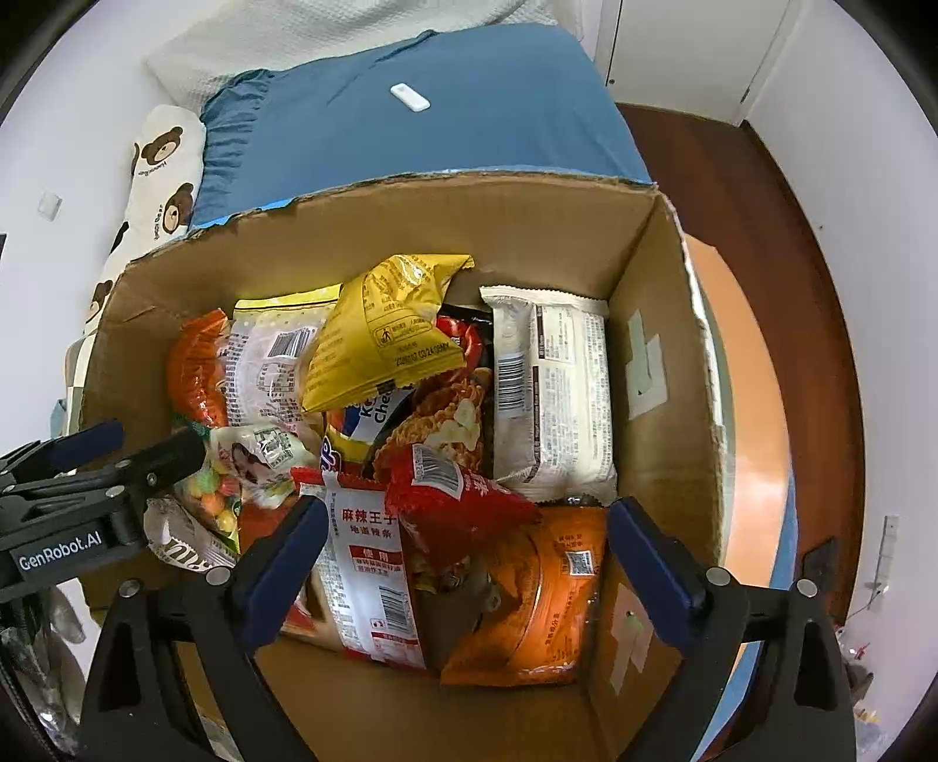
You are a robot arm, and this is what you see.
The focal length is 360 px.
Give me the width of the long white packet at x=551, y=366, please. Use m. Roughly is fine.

0.06

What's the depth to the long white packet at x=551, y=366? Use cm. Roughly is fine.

16

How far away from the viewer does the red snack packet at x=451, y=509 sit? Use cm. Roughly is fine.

13

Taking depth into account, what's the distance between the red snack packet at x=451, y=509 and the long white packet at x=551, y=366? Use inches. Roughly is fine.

3

